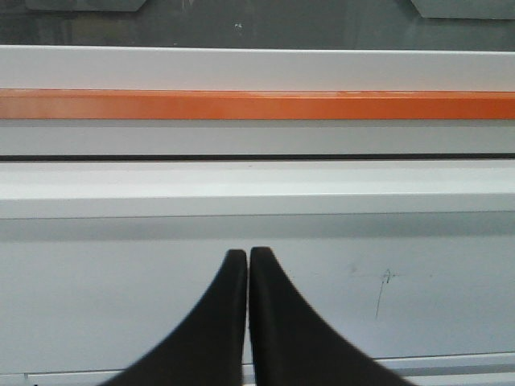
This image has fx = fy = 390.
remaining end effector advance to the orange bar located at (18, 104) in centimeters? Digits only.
23.3
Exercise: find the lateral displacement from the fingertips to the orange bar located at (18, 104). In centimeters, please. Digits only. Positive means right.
-18.7
